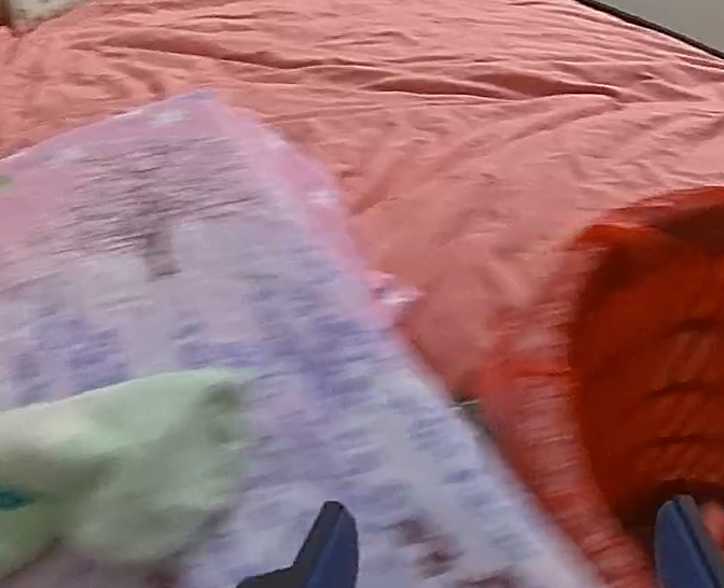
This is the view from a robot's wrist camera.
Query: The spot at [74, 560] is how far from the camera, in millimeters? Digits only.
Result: 161
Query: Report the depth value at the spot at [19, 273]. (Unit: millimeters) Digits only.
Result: 266
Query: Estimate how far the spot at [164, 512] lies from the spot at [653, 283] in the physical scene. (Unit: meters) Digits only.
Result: 0.236
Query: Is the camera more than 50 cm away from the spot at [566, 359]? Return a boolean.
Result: False
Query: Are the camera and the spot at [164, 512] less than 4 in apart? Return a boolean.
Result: False
